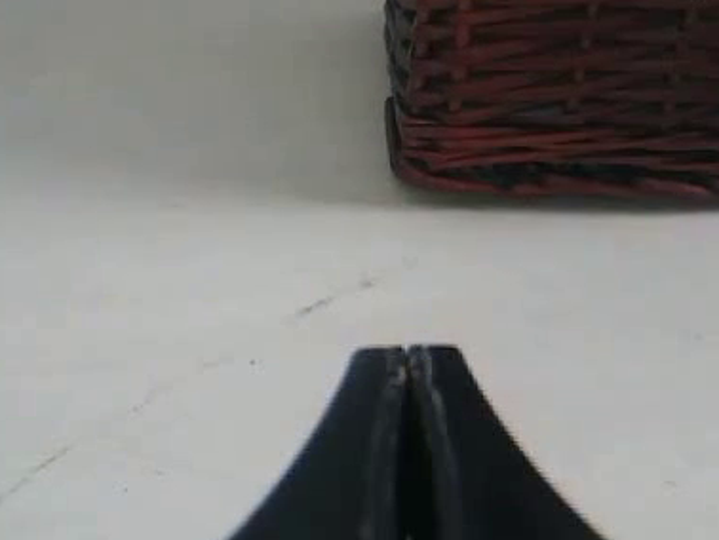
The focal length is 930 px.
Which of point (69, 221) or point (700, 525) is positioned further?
point (69, 221)

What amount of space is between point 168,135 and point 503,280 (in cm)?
20.1

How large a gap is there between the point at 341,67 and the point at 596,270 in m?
0.219

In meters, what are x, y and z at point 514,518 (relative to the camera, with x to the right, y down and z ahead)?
(0.013, 0.020, 0.080)

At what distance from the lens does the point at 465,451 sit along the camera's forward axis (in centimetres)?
9.0

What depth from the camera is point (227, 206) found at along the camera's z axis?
0.441 meters

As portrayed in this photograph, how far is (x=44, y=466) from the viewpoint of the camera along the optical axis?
0.332 metres

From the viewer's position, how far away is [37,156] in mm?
477

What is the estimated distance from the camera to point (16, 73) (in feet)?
1.794

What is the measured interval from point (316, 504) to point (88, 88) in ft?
1.602

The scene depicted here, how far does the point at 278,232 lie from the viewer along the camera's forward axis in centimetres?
42.4

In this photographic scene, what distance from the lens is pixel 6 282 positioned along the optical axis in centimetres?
40.5

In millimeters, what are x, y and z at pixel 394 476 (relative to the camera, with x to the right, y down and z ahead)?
(3, 19, 89)

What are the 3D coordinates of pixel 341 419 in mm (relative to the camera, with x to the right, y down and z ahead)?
(-2, 15, 98)

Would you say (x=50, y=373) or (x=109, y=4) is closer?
(x=50, y=373)

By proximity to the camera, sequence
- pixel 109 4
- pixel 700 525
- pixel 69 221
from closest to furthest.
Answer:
pixel 700 525
pixel 69 221
pixel 109 4

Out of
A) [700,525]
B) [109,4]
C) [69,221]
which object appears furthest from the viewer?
[109,4]

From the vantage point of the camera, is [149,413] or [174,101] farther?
[174,101]

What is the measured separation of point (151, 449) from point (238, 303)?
7.5cm

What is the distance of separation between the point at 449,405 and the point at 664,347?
0.285m

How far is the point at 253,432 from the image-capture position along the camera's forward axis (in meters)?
0.339

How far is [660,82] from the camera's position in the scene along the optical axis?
382mm

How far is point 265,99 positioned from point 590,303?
226mm
